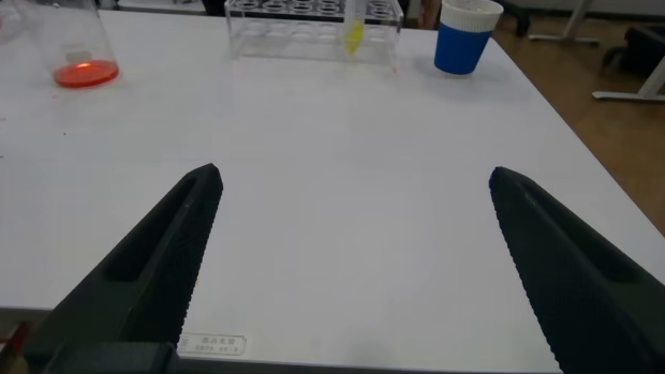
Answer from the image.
Measured from the camera, point (652, 95) is 78.5 inches away.
Comparing point (78, 139) with point (11, 199), the nearer to the camera is point (11, 199).
The segment joining point (11, 199) and point (652, 95) has a length of 108.5 inches.
The camera is separated from point (82, 149) by 13.2 inches.
The segment joining point (257, 179) and point (78, 139) has a length of 7.6 inches.
The photo places point (257, 179) at a depth of 12.5 inches.
